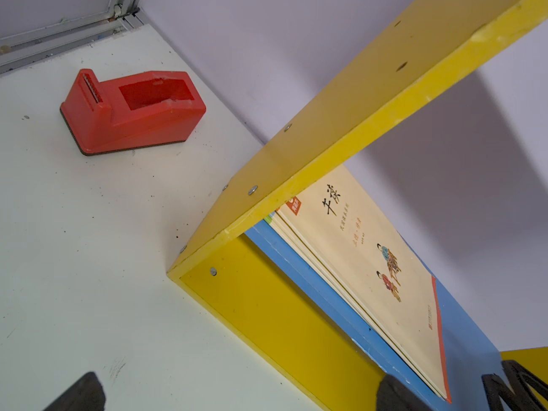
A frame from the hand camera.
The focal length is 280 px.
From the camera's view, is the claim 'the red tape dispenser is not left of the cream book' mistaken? yes
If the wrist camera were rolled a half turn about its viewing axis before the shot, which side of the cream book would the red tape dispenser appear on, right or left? right
